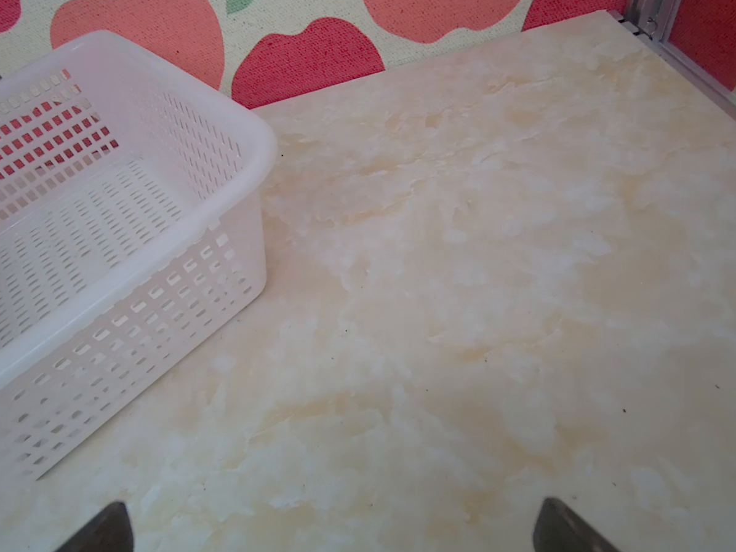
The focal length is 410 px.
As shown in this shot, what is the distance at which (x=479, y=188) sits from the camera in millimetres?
316

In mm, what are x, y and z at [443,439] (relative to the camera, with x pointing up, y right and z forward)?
(-77, 37, 212)

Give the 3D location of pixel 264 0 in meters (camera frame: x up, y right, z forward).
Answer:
(0.266, -0.108, 0.425)

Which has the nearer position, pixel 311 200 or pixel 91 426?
pixel 91 426

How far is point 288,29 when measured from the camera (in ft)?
1.462

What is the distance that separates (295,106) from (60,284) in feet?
0.906

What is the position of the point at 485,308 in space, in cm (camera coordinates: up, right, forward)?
(-1.8, 6.9, 25.4)

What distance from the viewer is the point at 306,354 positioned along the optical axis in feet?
0.832

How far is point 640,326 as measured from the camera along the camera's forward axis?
0.764 feet

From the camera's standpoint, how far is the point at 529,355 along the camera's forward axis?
0.233 meters

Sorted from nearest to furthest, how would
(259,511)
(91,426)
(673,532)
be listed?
(673,532), (259,511), (91,426)

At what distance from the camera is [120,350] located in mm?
206

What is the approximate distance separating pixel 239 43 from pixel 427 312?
1.203 ft

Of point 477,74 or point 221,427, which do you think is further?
point 477,74

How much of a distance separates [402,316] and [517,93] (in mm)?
235

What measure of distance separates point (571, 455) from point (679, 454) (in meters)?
0.043

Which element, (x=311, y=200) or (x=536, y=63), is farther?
(x=536, y=63)

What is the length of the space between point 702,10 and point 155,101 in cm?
50.0

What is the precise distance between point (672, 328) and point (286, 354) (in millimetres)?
211

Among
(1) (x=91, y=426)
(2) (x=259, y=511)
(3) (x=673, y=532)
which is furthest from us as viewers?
(1) (x=91, y=426)

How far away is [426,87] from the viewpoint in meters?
0.413

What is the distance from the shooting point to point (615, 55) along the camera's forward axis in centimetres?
38.6

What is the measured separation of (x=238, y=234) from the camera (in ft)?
0.733
